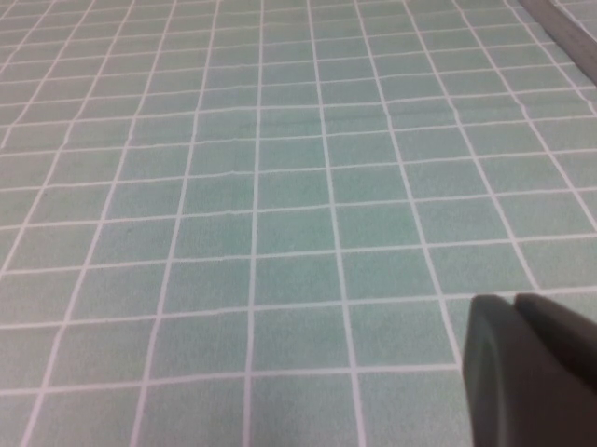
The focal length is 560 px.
Prompt: Nearer to camera: pixel 72,88, or pixel 528,238?
Response: pixel 528,238

Prompt: For this image, is the camera closer to pixel 370,356 or not, when compared with pixel 452,237? Yes or no?
Response: yes

Prompt: Could you tell me how far apart pixel 42,21 and pixel 370,356 really are (metres)?
Response: 0.58 m

Prompt: Distance of pixel 42,21 from the lens (metres)?
Response: 0.65 m

Prompt: From this vantage point, how far off is pixel 528,194 (metres)?
Response: 0.37 m

